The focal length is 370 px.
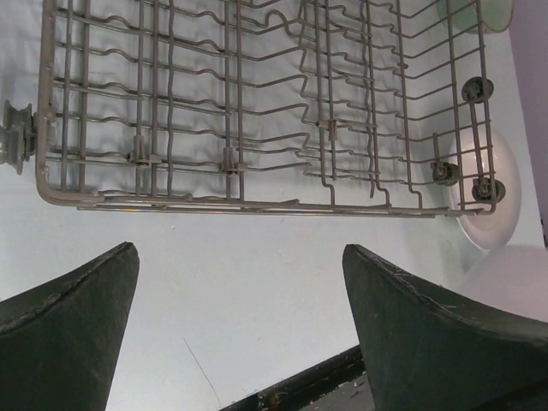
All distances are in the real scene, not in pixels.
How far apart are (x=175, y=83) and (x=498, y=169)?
19.71 inches

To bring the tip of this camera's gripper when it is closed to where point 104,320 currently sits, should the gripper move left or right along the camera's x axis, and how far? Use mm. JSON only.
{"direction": "left", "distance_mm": 37}

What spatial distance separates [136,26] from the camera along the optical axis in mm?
314

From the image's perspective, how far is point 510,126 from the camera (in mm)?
675

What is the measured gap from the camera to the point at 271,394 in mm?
368

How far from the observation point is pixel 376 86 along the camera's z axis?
479 mm

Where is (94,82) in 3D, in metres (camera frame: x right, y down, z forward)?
(-0.148, -0.101, 0.290)

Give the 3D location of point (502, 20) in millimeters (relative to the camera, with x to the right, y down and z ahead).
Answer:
(332, -270, 566)

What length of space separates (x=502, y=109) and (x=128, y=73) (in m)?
0.628

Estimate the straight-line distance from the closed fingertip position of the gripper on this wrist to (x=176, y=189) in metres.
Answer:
0.195

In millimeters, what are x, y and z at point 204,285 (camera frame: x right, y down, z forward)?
(-65, 74, 334)

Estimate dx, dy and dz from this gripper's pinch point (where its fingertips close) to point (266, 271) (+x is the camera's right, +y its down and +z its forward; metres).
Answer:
(0.007, 0.048, 0.224)

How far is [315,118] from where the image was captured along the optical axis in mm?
420

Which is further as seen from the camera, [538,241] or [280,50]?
[538,241]

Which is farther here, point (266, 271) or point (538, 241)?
point (538, 241)

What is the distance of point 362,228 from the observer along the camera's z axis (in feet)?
1.487

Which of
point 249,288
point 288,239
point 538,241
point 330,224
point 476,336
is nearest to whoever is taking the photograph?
point 476,336

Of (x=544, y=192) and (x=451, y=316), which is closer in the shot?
(x=451, y=316)

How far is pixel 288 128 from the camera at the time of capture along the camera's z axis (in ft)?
1.312

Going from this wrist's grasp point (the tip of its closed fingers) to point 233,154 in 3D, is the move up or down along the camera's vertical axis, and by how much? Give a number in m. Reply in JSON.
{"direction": "up", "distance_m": 0.068}

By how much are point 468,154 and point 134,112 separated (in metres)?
0.458

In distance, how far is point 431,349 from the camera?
0.269 ft

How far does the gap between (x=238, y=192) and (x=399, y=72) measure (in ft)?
0.971

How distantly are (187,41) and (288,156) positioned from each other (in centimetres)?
15.1

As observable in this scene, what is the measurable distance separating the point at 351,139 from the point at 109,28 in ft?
0.933

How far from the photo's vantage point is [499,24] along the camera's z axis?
561 millimetres

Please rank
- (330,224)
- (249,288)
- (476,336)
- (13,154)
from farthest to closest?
(330,224)
(249,288)
(13,154)
(476,336)
